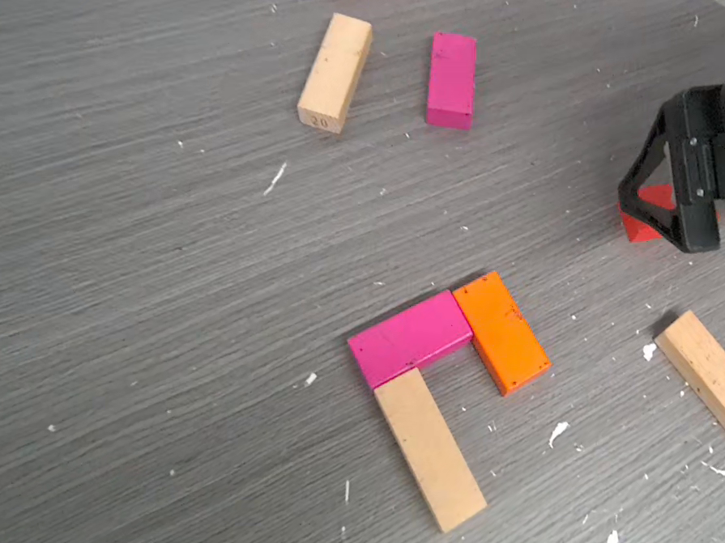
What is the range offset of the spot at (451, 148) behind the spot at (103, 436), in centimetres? about 6.4 cm
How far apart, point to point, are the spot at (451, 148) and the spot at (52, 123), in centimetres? about 22.6 cm
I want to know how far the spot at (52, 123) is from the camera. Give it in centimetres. about 37.1 cm
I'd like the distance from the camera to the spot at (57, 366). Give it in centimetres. about 31.0 cm
